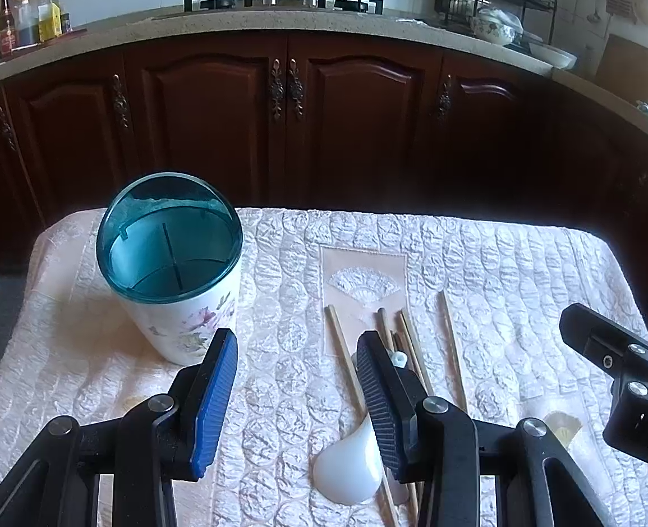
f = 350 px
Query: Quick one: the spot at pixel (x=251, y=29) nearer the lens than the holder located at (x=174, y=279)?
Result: No
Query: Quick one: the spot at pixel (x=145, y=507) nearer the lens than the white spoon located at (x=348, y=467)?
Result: Yes
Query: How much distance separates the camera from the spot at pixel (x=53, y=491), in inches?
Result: 1.6 in
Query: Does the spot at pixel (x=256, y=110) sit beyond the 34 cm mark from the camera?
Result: Yes
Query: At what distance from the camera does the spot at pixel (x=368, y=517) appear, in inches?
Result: 8.4 in
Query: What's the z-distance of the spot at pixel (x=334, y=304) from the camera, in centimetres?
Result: 37.3 cm
